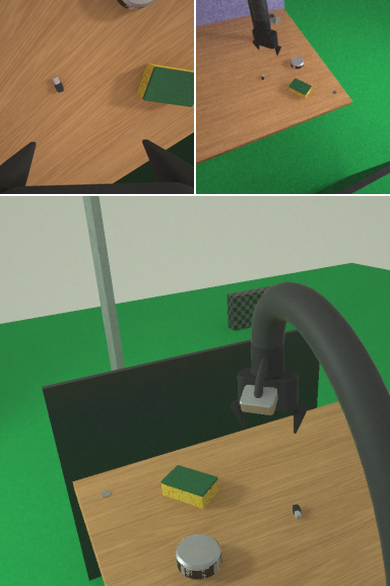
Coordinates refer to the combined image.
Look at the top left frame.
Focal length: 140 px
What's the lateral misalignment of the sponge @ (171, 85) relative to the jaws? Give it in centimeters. About 17.7 centimeters right, I think.
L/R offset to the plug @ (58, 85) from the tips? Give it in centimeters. 5.4 centimeters left.
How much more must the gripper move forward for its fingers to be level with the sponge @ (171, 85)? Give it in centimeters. I'd say 16.4 centimeters.
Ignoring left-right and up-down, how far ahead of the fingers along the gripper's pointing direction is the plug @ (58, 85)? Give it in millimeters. Approximately 195 millimeters.
